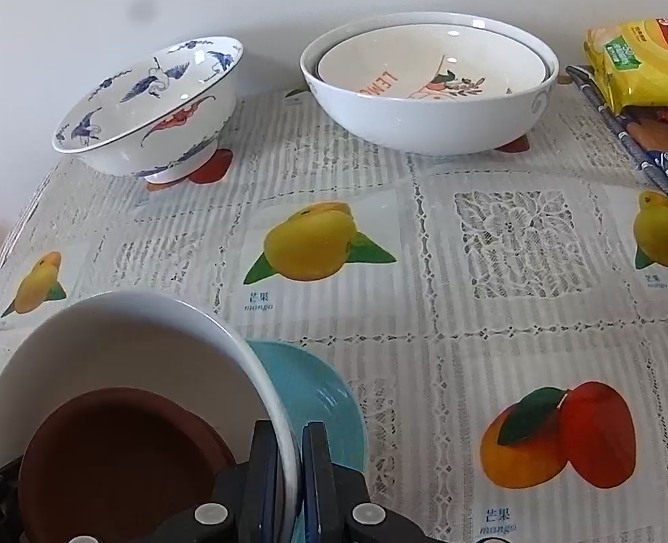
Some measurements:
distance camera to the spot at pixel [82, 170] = 0.398 meters
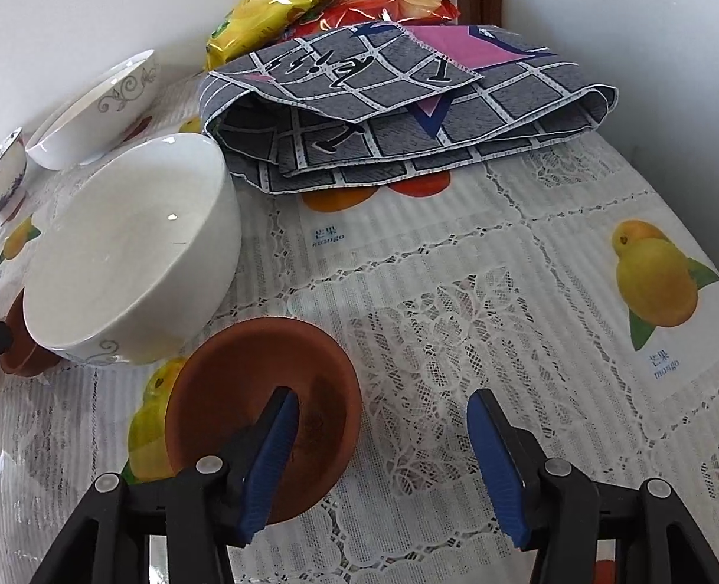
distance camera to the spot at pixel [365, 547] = 0.103 meters
